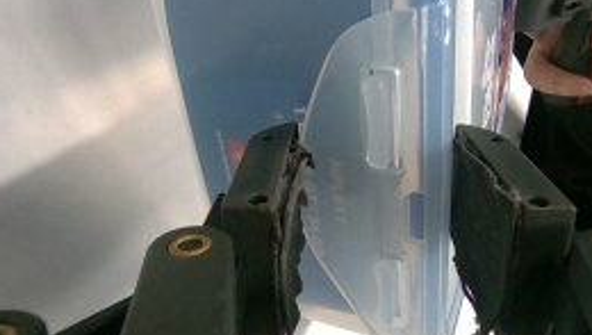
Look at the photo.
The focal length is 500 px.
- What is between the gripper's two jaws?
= a translucent plastic item with a curved flap
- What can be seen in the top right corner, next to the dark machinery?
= part of a person's hand
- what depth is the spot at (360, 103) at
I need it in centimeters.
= 9.4
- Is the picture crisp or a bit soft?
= a bit soft and low-resolution
